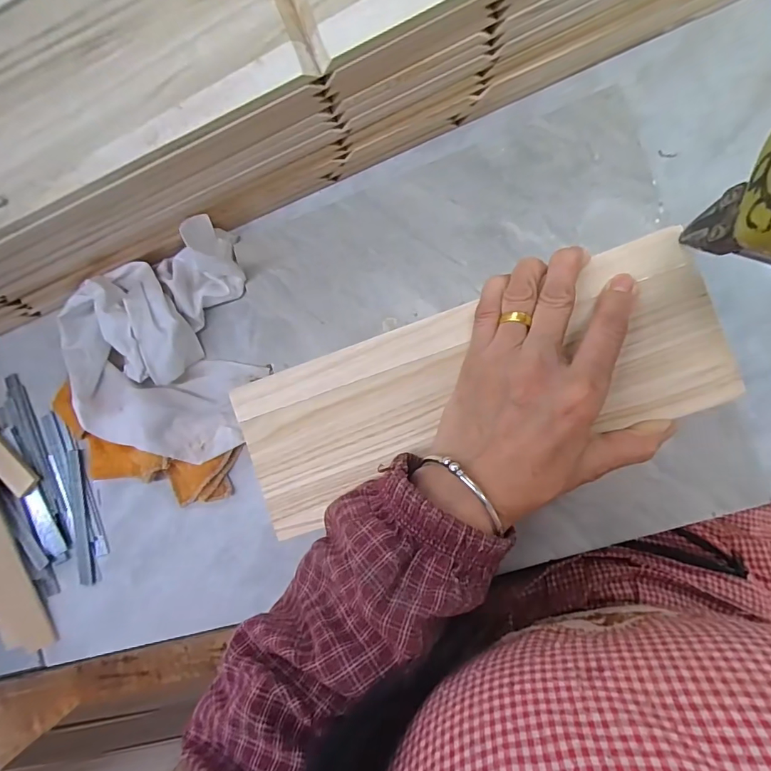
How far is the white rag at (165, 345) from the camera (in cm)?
33.7
